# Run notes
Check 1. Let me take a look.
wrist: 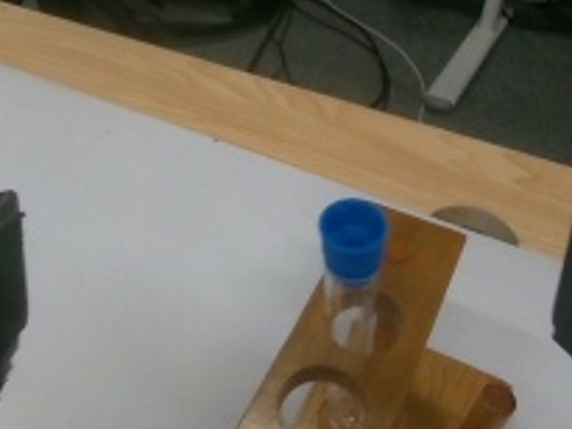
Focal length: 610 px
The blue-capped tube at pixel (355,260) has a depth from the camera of 0.146 m.
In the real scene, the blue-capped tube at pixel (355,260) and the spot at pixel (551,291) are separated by 0.182 m, point to point.
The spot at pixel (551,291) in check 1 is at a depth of 0.293 m.
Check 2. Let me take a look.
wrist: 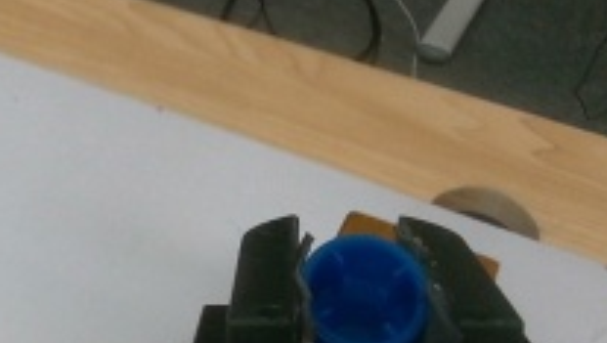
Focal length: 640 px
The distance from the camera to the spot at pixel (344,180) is 0.270 m.
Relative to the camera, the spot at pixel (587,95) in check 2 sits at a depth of 1.310 m.
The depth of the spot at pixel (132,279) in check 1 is 0.290 m.
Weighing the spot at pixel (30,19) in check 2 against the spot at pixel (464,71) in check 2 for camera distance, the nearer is the spot at pixel (30,19) in check 2.
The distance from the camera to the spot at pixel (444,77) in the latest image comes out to 1.332 m.
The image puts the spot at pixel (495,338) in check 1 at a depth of 0.274 m.
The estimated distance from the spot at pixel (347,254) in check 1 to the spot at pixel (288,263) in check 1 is 0.156 m.
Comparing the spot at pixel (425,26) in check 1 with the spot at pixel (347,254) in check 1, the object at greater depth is the spot at pixel (425,26) in check 1.
